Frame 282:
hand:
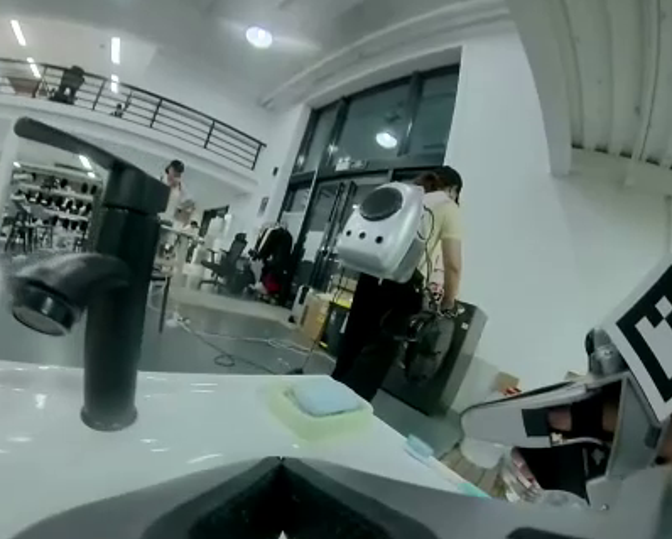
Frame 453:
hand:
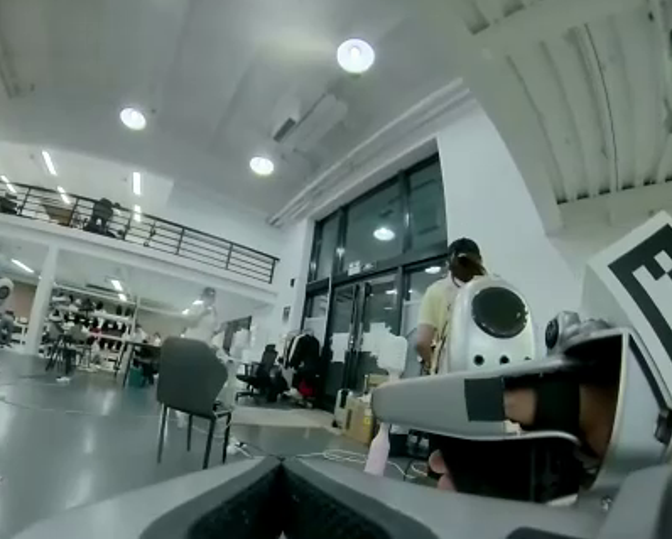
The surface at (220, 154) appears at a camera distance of 6.05 metres.
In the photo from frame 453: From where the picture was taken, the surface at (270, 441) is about 1.96 metres away.
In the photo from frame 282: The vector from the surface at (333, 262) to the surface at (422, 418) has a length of 2.91 metres.
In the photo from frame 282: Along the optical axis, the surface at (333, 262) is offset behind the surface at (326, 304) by 1.42 metres.
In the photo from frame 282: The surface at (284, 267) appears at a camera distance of 4.64 metres.
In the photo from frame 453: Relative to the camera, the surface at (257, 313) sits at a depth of 7.01 metres.
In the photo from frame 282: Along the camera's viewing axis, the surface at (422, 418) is 1.68 metres out.
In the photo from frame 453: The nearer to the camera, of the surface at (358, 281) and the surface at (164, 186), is the surface at (358, 281).
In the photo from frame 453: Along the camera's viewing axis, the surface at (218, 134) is 5.52 metres out.
